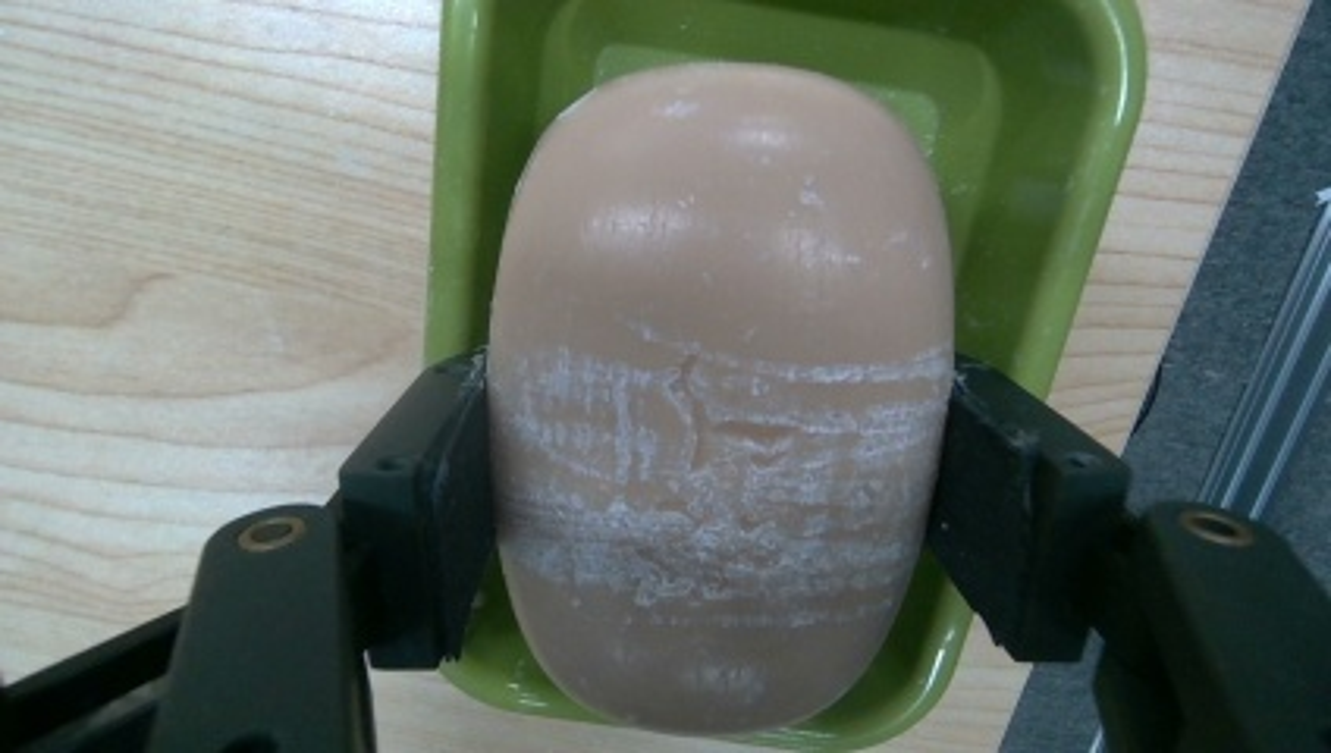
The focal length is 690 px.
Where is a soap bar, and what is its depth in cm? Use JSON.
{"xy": [723, 312], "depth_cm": 6.8}
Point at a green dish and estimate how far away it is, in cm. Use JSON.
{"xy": [1009, 80], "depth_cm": 10.6}
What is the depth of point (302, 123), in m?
0.125
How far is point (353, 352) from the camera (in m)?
0.137
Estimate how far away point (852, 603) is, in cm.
7.9
